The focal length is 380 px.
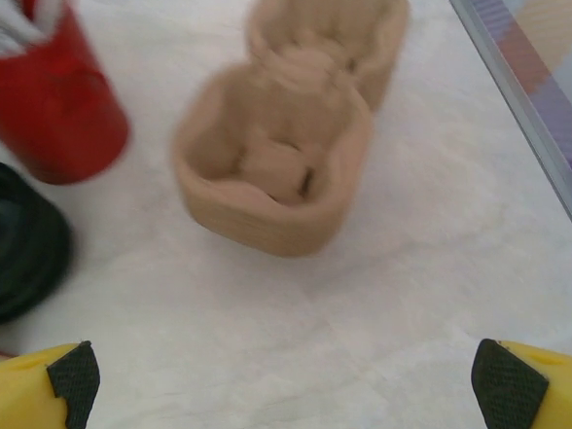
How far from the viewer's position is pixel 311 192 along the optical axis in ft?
0.74

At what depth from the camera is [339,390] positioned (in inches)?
9.09

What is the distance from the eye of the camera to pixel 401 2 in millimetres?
265

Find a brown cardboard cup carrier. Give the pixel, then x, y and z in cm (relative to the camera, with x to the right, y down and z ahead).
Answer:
(283, 149), at (-0.2, -4.3, 25.3)

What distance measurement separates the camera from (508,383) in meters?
0.08

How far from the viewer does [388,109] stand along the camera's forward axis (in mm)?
338

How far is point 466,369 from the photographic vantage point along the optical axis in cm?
23.9

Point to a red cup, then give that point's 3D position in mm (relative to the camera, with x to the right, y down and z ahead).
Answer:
(50,100), at (-142, -69, 226)

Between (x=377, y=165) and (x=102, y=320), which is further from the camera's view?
(x=377, y=165)

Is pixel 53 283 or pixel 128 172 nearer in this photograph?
pixel 53 283

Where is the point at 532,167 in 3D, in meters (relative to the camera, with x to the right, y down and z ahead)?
(0.202, -0.038, 0.314)

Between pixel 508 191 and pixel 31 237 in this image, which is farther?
pixel 508 191

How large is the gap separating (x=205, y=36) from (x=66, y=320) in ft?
0.93

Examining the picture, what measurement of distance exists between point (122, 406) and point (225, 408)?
61 mm

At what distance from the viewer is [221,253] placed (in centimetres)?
27.0

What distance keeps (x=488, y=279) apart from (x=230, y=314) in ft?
0.59

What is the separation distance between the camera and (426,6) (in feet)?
1.34

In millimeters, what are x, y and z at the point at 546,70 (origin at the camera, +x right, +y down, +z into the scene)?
(266, -147, 394)

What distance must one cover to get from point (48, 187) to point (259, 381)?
0.709ft
